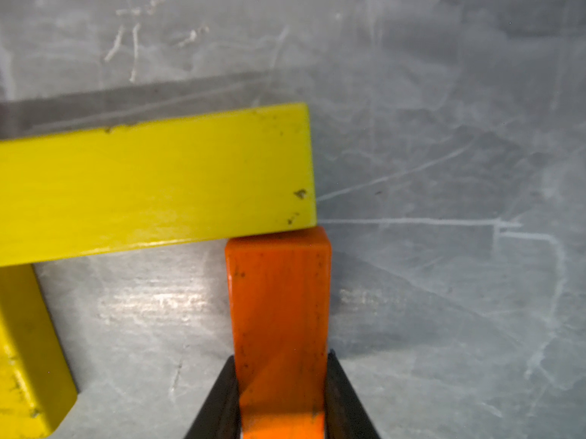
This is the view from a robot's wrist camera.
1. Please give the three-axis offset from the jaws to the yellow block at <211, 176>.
Left 0.7 in, then up 2.7 in, then forward 0.0 in.
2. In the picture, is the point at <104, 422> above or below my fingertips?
Below.
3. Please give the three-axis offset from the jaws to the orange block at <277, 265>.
Left 0.1 in, then up 1.8 in, then back 0.2 in.
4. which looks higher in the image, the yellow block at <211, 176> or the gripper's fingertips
The yellow block at <211, 176>.
